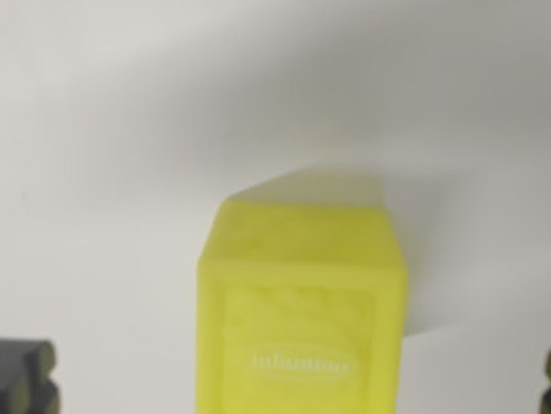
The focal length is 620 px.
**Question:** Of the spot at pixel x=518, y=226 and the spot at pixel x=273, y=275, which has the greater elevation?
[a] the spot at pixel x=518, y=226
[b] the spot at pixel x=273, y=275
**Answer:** b

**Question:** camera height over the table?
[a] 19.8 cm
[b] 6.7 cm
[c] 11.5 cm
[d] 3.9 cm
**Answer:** a

